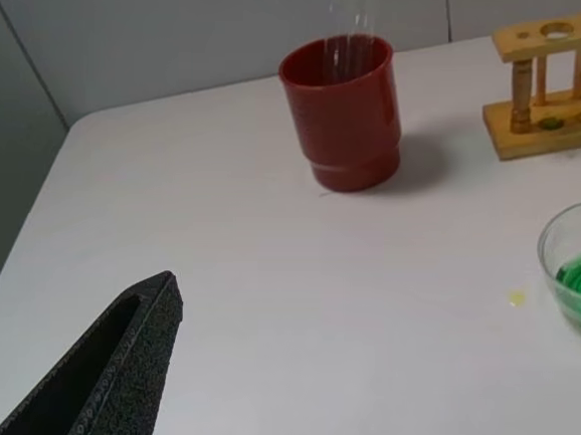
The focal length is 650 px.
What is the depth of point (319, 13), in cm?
62.0
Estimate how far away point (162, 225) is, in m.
0.495
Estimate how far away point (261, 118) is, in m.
0.587
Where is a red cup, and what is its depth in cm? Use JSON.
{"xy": [346, 113], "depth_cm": 43.9}
